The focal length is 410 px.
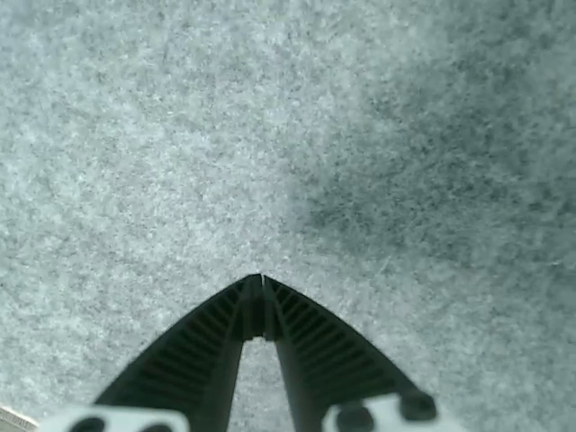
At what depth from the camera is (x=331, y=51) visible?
0.135m

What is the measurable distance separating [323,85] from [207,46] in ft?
0.135

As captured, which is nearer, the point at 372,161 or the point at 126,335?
the point at 372,161

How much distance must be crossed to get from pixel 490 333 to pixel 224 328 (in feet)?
0.358

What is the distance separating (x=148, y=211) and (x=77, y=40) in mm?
63

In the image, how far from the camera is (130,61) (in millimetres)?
141

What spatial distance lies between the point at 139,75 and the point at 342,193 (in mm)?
82

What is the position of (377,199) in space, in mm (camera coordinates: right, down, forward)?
(33, -7, 147)

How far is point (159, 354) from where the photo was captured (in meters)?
0.094

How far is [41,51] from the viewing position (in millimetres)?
142

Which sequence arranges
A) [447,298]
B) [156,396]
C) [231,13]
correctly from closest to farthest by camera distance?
[156,396] < [231,13] < [447,298]

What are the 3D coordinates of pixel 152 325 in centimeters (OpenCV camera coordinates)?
(-5.5, 4.4, 16.8)

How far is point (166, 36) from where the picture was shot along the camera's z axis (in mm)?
138

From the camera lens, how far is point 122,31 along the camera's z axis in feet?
0.453

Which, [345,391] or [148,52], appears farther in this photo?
[148,52]

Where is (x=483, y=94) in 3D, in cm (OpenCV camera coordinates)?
(6.5, -4.1, 13.5)

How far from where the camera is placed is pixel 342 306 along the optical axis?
0.160 meters

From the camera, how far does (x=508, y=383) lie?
6.36 inches

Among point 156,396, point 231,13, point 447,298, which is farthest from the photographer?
point 447,298

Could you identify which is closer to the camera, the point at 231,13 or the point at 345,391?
the point at 345,391

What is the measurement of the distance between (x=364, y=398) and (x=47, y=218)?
138 millimetres

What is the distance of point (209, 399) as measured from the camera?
84mm

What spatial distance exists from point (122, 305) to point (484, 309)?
0.143 meters
